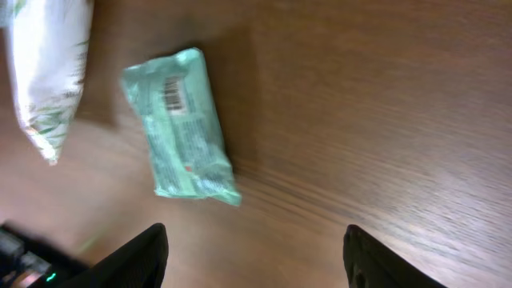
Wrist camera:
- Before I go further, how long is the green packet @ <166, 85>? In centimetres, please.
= 11.2
